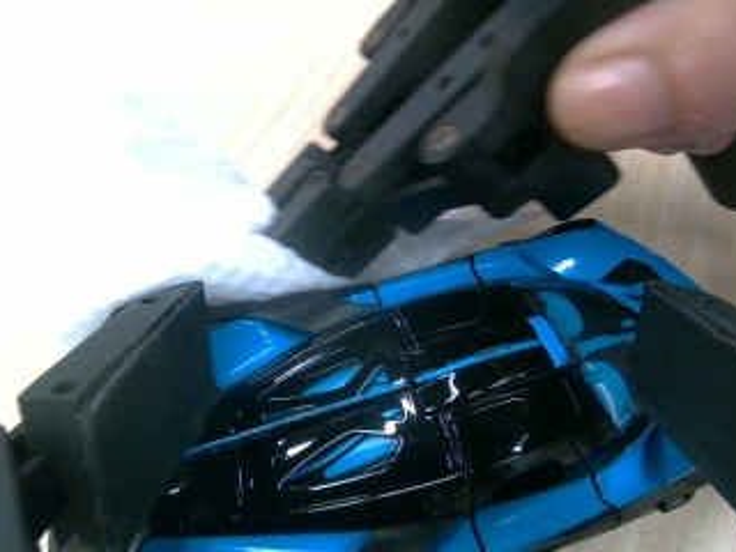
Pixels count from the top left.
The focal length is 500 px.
How far is the wipe @ [208, 231] from where the picture was taken?
1) 0.034 meters
2) 0.060 meters
3) 0.019 meters
4) 0.105 meters
Answer: 4)
How far is the spot at [141, 330] from where the picture was taken?
1) 0.044 meters
2) 0.070 meters
Answer: 2)
How far is the spot at [399, 334] from where the picture was taken?
1) 0.059 meters
2) 0.167 meters
3) 0.035 meters
4) 0.099 meters
Answer: 4)
How far is the spot at [210, 203] from where the picture was taken?
1) 0.108 meters
2) 0.075 meters
3) 0.052 meters
Answer: 1)
How far is the spot at [635, 256] from where the picture was taken?
1) 0.107 meters
2) 0.194 meters
Answer: 1)
How far is the spot at [63, 90] from where the picture was taken?
1) 0.189 meters
2) 0.274 meters
3) 0.090 meters
4) 0.130 meters
Answer: 1)
How far into the scene is the spot at [106, 371], counting from the camera?
1) 0.029 meters
2) 0.061 meters
3) 0.014 meters
4) 0.128 meters
Answer: 2)
